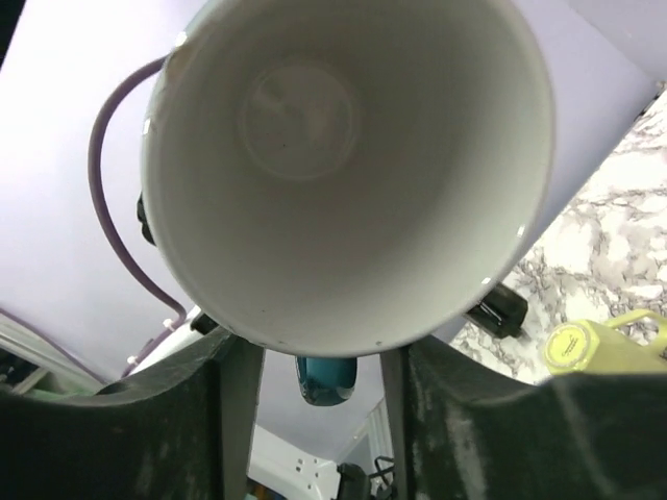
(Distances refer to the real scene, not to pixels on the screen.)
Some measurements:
line length pixel 295,255 to pixel 56,388: 283.5 centimeters
line length pixel 293,279 to pixel 469,196: 5.1 centimeters
line length pixel 546,277 to pixel 387,198: 60.2 centimeters
pixel 18,235 or pixel 295,255 nearer camera: Pixel 295,255
closer to viewer pixel 56,388 vs pixel 469,196: Pixel 469,196
measured depth of pixel 387,198: 13.1 centimeters
